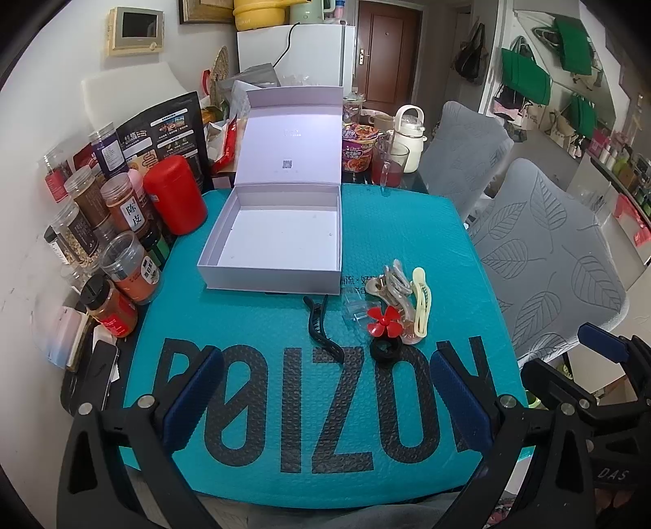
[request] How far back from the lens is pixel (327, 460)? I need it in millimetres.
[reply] 238 mm.
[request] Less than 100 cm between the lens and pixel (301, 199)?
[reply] Yes.
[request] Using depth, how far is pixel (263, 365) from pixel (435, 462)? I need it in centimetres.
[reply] 26.7 cm.
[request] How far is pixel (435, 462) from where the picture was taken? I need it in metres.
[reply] 0.227 m.
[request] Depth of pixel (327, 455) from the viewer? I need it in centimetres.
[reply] 24.2 cm.
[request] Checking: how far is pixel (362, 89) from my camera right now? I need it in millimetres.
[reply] 3008 mm.
